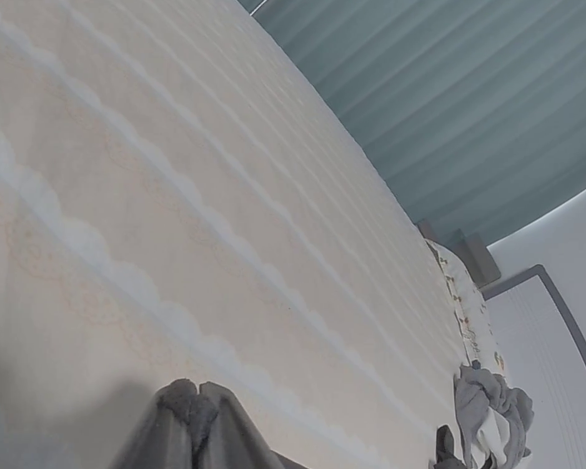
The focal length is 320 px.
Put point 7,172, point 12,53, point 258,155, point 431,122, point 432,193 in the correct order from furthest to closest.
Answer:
point 432,193 → point 431,122 → point 258,155 → point 12,53 → point 7,172

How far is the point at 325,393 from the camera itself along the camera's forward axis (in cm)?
22.3

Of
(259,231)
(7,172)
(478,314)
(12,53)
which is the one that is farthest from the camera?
(478,314)

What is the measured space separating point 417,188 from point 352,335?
1.45m

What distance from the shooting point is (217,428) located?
2.84 inches

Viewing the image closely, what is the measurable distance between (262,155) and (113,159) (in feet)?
0.63

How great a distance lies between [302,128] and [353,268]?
264mm

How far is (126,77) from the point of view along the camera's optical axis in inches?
7.62

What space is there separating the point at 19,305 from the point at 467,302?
139.1 centimetres

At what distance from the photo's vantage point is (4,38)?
11.2 centimetres

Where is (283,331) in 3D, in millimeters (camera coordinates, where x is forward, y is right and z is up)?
(212, -5, -64)

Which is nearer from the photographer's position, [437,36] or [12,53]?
[12,53]

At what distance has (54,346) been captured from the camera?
87 mm

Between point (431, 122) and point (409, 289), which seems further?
point (431, 122)

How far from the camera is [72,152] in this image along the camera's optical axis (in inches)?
5.02

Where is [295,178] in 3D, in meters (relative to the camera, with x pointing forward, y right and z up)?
(0.374, 0.004, 0.064)

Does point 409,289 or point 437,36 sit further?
point 437,36

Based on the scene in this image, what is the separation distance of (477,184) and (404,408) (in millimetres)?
1467

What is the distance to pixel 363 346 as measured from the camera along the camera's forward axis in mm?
315

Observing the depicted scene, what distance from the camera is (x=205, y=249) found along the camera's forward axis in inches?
7.21

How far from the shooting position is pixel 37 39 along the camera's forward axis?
0.14 meters

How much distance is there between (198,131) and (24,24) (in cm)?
14.9

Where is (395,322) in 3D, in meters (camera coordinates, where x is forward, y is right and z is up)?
(0.447, 0.143, -0.118)
